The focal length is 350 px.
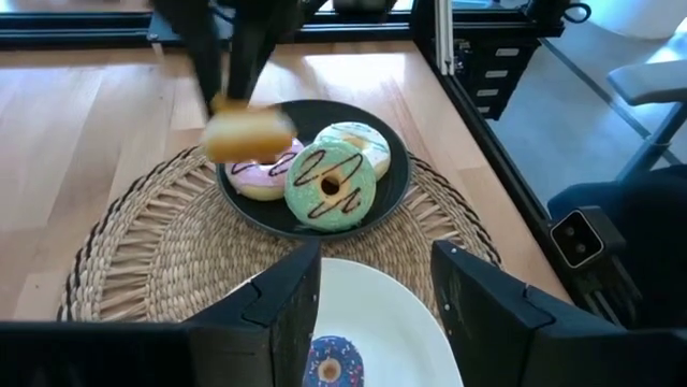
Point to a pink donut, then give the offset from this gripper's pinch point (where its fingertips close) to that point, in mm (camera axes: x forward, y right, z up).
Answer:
[259, 177], offset (213, -91, 37)

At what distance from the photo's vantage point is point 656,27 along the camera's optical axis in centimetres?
243.8

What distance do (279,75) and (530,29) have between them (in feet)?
1.566

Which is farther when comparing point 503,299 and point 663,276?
point 663,276

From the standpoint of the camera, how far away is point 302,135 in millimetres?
407

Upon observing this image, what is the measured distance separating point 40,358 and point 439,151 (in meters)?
0.426

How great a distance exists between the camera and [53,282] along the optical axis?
28.9 cm

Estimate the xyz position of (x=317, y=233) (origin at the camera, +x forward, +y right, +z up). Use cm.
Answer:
(30.8, -2.6, -3.2)

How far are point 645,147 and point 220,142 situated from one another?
2.268m

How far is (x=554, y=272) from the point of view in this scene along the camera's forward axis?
1.093ft

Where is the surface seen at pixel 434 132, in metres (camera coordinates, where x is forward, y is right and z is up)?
(0.451, 0.114, 0.083)

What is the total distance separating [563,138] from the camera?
1.774 m

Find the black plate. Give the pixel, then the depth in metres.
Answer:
(386, 187), 0.354 metres

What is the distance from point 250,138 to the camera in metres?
0.170

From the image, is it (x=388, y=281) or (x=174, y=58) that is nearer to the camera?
(x=388, y=281)

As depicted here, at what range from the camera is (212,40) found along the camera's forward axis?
17.1cm

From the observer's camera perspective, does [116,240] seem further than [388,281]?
Yes

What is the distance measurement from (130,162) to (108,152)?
0.033 meters

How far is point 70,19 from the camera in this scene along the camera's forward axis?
0.516m
